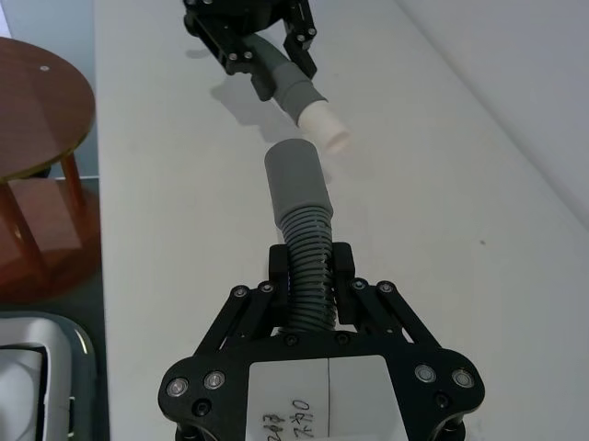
Input: how much behind pixel (292, 364) is pixel (63, 113)
(in cm)
Output: 58.5 cm
Input: Find the distance between pixel (416, 402) and the round brown wooden side table @ (37, 102). (in cm)
Output: 87.0 cm
Input: What's the camera's distance to the round brown wooden side table @ (37, 102), in cm?
Output: 71.6 cm
